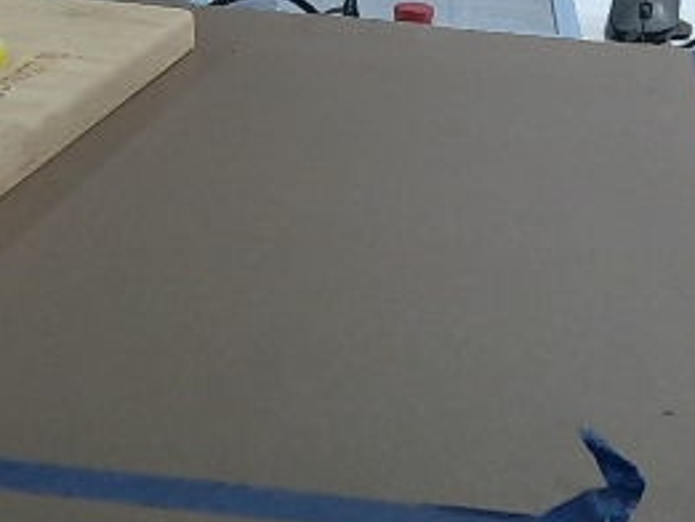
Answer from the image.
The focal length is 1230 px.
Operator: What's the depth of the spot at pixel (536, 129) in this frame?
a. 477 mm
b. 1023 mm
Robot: a. 477 mm
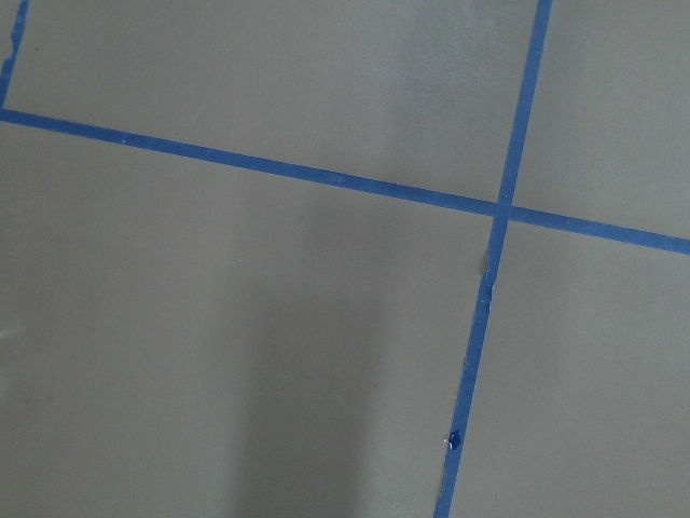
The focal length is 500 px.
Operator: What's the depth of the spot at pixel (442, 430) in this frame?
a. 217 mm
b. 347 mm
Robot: b. 347 mm
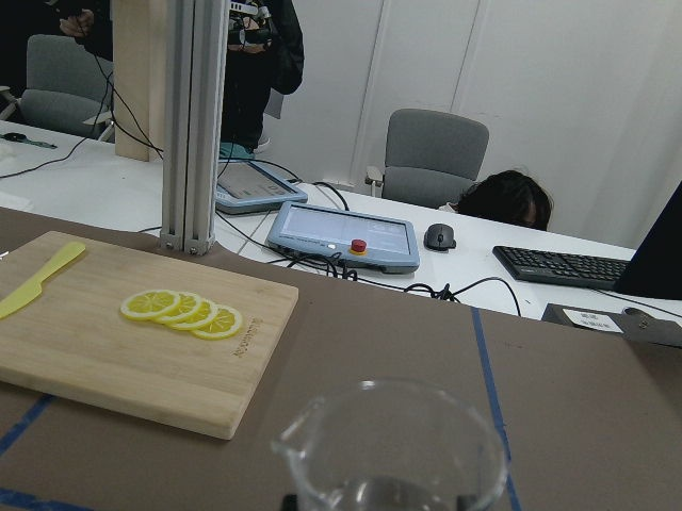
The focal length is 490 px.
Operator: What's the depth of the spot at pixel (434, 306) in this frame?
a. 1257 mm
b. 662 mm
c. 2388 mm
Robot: b. 662 mm
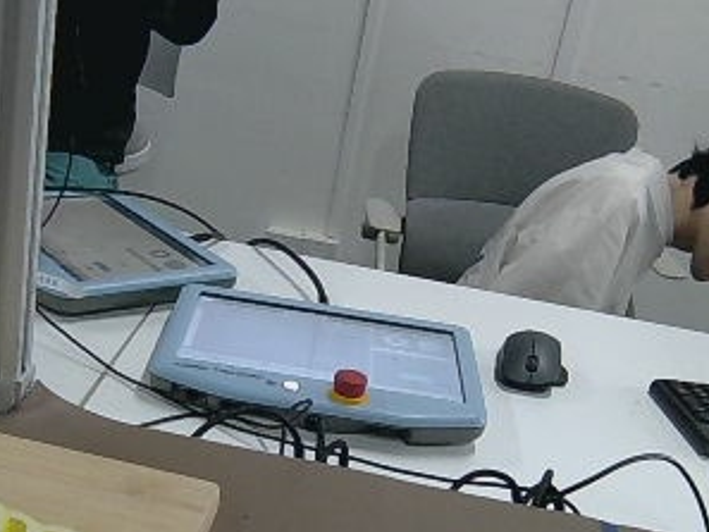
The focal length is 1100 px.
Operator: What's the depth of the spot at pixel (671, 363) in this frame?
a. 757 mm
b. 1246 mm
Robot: b. 1246 mm
